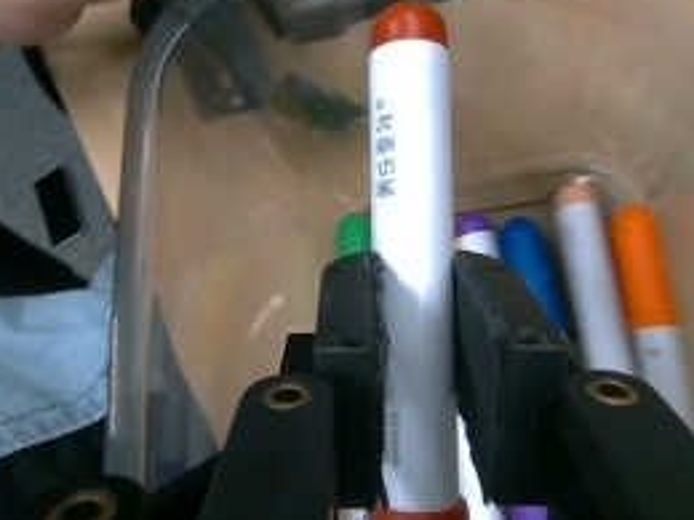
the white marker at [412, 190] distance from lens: 100 millimetres
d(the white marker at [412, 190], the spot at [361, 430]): 43 millimetres
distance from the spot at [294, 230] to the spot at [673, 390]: 168 millimetres
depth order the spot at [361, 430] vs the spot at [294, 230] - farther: the spot at [294, 230]
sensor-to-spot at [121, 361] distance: 134 millimetres
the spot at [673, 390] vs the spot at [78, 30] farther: the spot at [78, 30]
